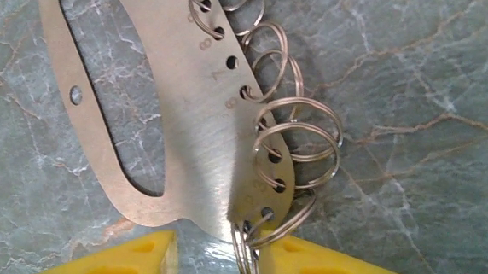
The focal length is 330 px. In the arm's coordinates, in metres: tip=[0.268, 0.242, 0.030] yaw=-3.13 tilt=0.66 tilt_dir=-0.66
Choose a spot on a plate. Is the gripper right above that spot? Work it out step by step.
Plate: at (198, 106)
Spot straight below the gripper: (240, 230)
Error right in the picture ≈ -0.016 m
Error up in the picture ≈ 0.038 m
Picture right, in the arm's axes = (cos(yaw), sin(yaw)) = (cos(-3.13), sin(-3.13)) = (-1.000, -0.012)
Picture up, in the arm's axes = (-sin(yaw), cos(yaw)) = (0.012, -1.000)
Move = error right × picture right + error up × picture up = -0.016 × (-1.000, -0.012) + 0.038 × (0.012, -1.000) = (0.016, -0.038) m
Goal = tip + move = (0.268, 0.242) + (0.016, -0.038) = (0.284, 0.204) m
Distance to move = √(0.016² + (-0.038)²) = 0.041 m
Lined up (within 0.02 m)? 0.041 ≥ 0.02, so no
